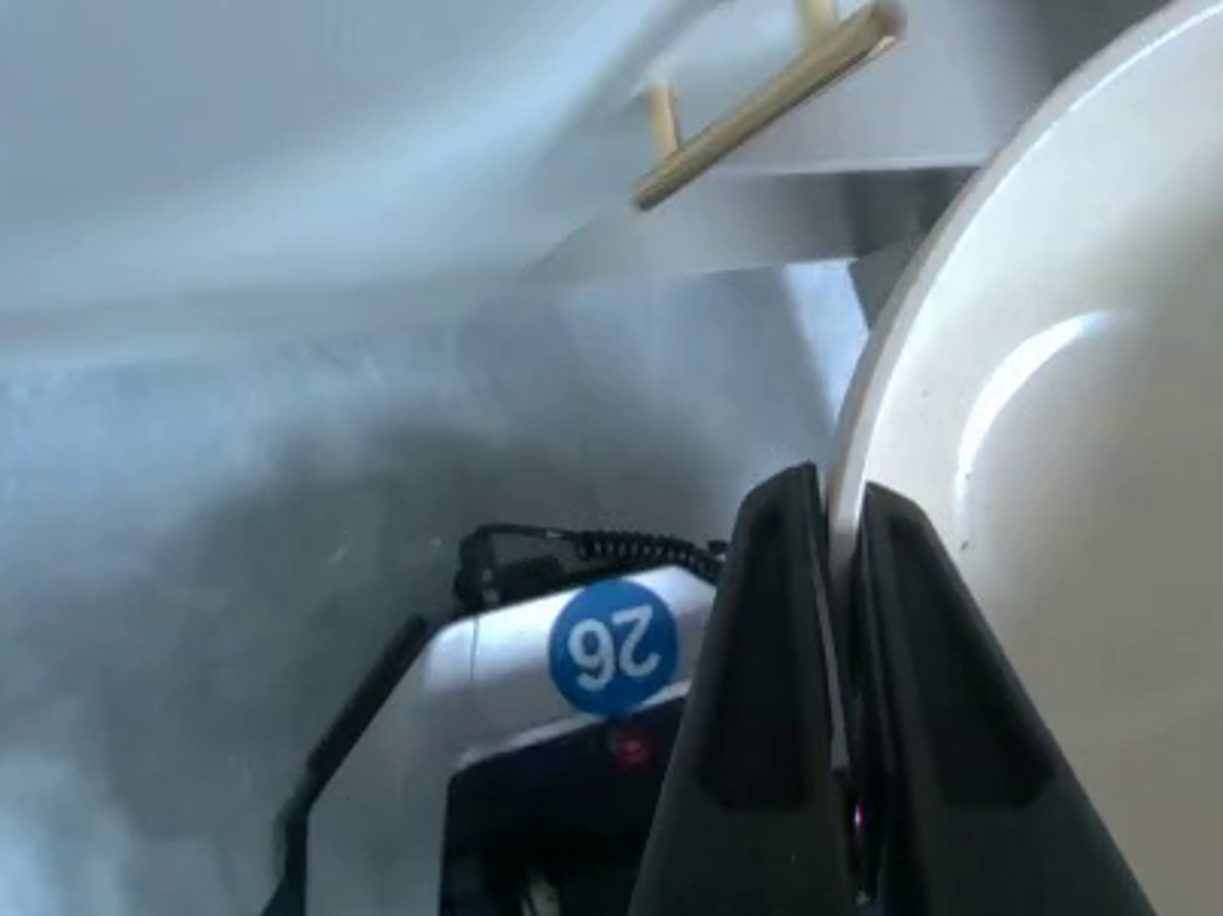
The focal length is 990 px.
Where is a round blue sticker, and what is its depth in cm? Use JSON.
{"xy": [617, 635], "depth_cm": 71.0}
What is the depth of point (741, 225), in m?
0.93
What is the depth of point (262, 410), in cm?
78.9
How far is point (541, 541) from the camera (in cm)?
71.2
